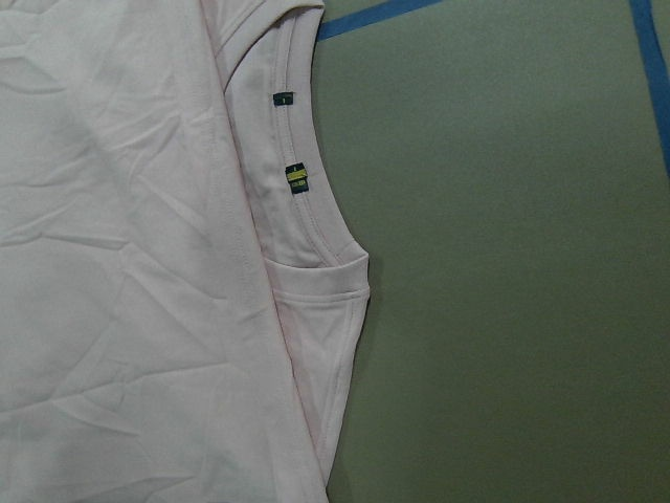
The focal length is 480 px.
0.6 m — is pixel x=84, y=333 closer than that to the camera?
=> yep
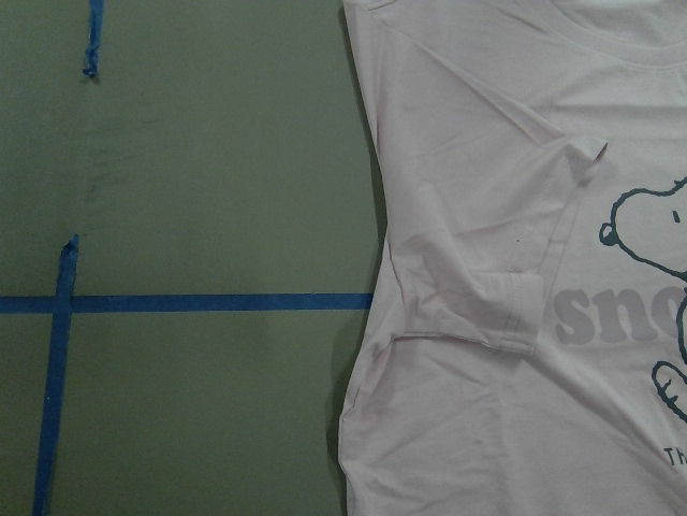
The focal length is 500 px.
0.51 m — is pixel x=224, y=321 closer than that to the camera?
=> yep
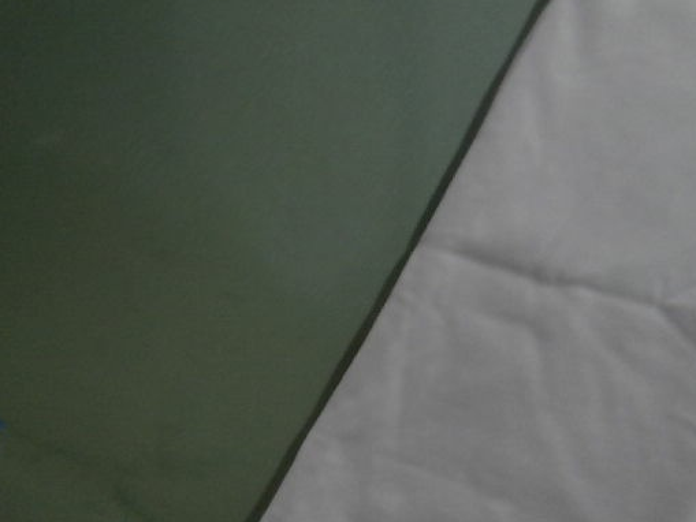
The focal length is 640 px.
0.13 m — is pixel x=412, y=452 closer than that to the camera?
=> nope
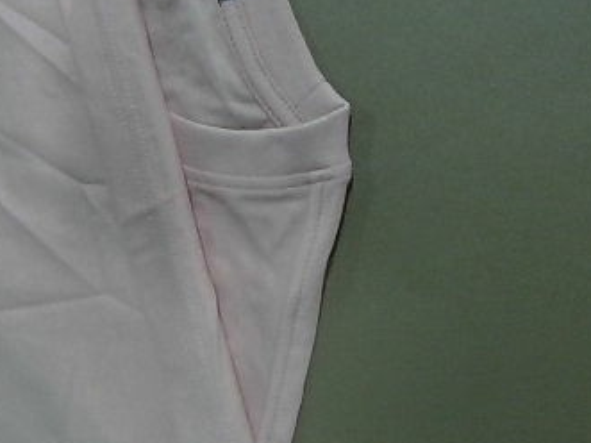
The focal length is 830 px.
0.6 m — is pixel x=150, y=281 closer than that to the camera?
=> yep
